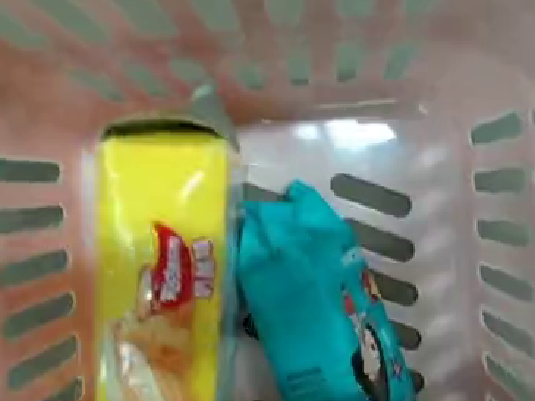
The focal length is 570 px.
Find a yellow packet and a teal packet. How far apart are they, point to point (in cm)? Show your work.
Yellow packet: at (164, 356), depth ≈ 14.0 cm
Teal packet: at (330, 356), depth ≈ 18.6 cm
Difference across the image ≈ 4.5 cm
Depth difference = 18.6 - 14.0 = 4.6 cm
Total distance = sqrt(difference across the image^2 + depth difference^2) = sqrt(4.5^2 + 4.6^2) = 6.4 cm
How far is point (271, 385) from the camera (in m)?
0.237
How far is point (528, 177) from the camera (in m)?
0.162
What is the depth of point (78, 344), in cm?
22.2
